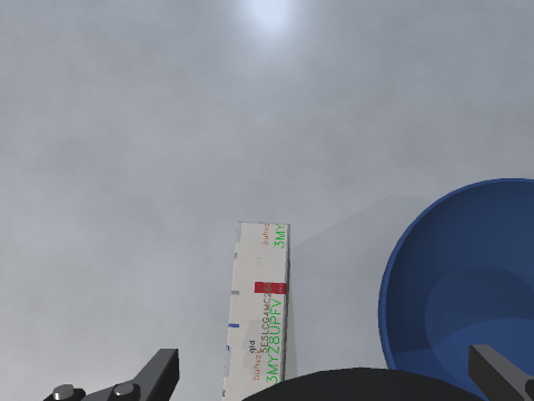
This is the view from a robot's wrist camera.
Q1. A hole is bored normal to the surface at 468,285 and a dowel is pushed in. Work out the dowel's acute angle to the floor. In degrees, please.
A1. around 90°

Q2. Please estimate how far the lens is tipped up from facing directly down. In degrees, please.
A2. around 18°

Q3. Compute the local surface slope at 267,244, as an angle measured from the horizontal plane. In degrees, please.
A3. around 0°

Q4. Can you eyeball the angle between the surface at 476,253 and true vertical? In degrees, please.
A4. around 57°

